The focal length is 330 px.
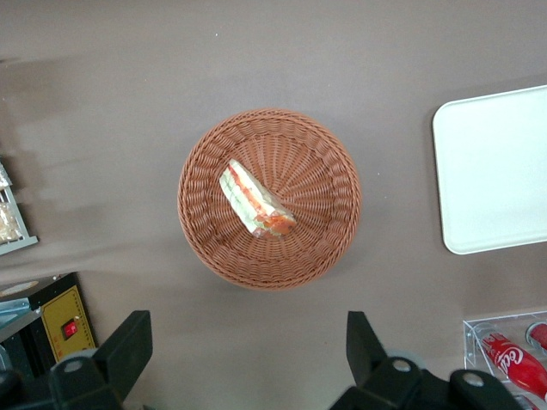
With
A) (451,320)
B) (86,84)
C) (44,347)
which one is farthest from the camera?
(451,320)

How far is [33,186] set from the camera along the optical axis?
23.57 inches

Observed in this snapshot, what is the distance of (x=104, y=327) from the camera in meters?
0.634

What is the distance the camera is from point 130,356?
0.412 feet

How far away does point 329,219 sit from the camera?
0.576 meters

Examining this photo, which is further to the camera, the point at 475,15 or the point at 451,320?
the point at 451,320

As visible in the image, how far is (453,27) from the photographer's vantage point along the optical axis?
540mm

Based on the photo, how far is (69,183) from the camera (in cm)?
59.6

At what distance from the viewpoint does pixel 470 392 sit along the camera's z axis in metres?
0.089

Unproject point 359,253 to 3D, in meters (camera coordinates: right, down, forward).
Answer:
(0.155, 0.089, 0.600)

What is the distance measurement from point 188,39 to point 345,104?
0.282 m

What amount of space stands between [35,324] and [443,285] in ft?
2.240

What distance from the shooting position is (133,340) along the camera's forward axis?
12.9 cm

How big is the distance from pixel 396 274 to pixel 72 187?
1.987 feet

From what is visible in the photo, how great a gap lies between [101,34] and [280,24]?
298 mm

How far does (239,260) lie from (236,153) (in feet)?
0.609

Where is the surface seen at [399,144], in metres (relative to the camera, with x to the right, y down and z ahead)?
(0.216, -0.103, 0.570)

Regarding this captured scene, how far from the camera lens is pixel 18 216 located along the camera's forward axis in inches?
22.88

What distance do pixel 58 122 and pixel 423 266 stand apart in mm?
695

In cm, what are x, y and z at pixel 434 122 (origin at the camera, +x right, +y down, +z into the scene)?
(27.2, -13.9, 55.9)

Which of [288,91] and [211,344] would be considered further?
[211,344]

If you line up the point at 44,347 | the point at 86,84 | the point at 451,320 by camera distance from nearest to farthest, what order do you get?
1. the point at 44,347
2. the point at 86,84
3. the point at 451,320

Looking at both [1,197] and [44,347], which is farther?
[1,197]
